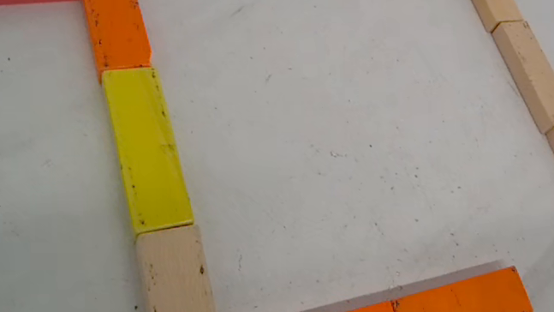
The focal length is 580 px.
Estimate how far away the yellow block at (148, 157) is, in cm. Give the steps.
True size: about 8.5 cm
Edges: (129, 69), (164, 228)
Size in pixels = sqrt((164 - 129)^2 + (228 - 69)^2) = 163 px
Distance = focal length * true size / size in pixels = 580 * 8.5 / 163 = 30.2 cm
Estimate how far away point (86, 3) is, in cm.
31.6
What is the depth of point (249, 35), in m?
0.37
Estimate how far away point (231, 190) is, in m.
0.32
